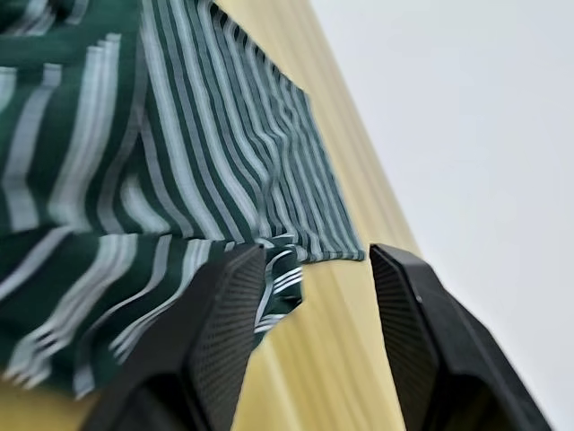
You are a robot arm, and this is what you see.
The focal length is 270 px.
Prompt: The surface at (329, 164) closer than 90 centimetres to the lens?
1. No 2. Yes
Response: 2

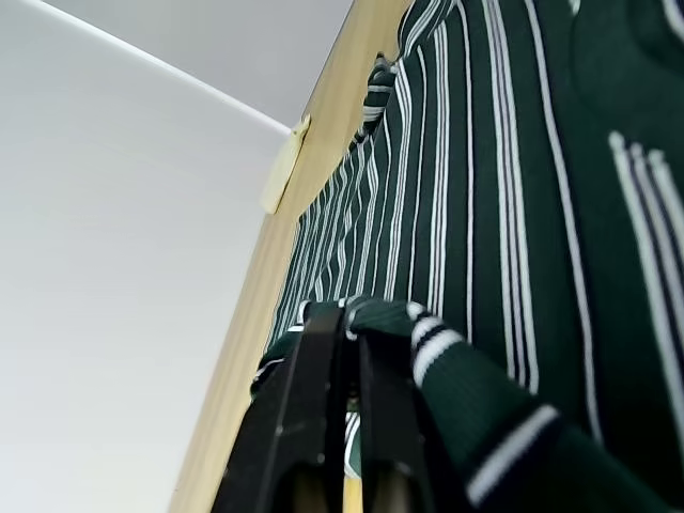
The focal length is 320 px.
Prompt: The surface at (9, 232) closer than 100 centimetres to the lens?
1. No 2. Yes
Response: 2

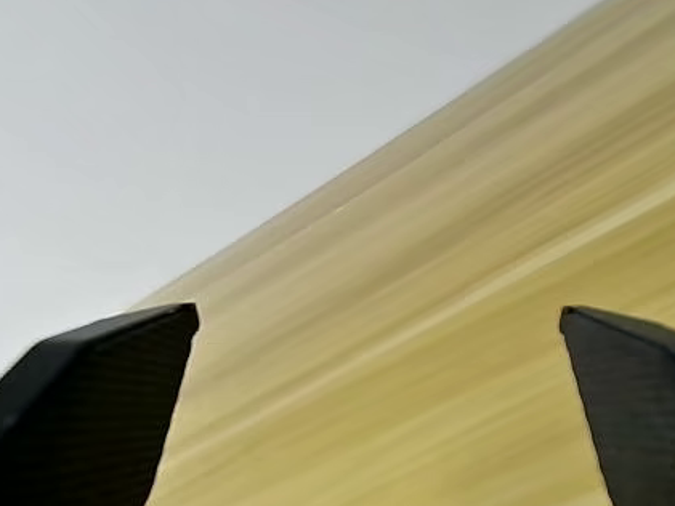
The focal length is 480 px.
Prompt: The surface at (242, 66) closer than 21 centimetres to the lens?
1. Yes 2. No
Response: 2

